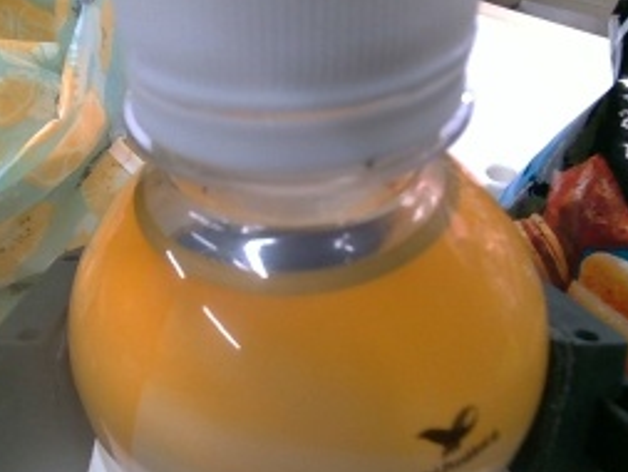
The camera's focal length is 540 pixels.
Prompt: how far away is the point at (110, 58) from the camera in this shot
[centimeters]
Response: 19.6 centimeters

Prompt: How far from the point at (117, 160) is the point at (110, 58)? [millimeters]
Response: 44 millimeters

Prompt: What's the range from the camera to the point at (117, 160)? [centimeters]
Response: 22.1 centimeters

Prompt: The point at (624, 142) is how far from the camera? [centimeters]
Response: 12.9 centimeters

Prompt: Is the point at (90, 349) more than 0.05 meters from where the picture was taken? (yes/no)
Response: yes

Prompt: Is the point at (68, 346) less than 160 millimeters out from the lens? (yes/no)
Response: yes

